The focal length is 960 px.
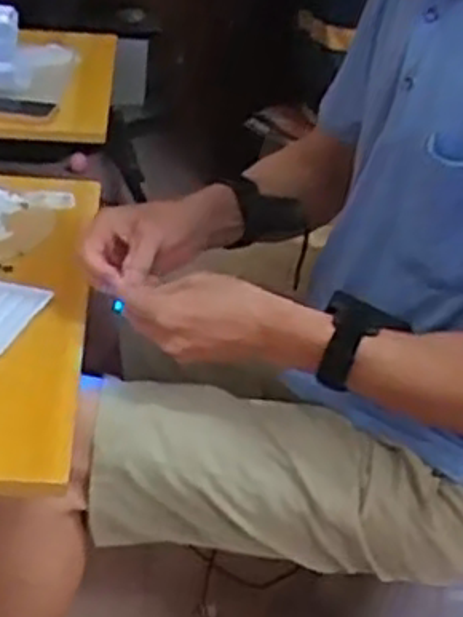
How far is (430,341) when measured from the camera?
2.355 feet

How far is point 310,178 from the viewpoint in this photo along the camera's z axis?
1.025 meters

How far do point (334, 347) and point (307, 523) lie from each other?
161 millimetres

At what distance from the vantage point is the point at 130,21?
231.5 centimetres

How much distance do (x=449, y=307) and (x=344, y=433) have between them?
137 mm

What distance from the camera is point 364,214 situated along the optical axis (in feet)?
2.584

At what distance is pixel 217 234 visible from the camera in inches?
36.25

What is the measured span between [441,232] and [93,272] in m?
0.293

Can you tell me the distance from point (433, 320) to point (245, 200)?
23.1 centimetres

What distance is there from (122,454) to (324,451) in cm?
16.6

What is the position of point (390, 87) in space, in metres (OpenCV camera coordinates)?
(0.127, -0.178, 0.808)

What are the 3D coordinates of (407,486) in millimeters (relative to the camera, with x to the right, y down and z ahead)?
(141, 144, 786)

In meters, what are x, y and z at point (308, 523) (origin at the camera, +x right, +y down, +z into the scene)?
(0.064, 0.178, 0.795)

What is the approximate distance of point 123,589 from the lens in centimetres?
127.3

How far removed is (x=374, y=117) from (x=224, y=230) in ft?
0.599

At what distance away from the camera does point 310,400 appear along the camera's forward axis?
0.854m

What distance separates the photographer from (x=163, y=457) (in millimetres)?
780

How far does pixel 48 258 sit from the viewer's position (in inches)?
36.73
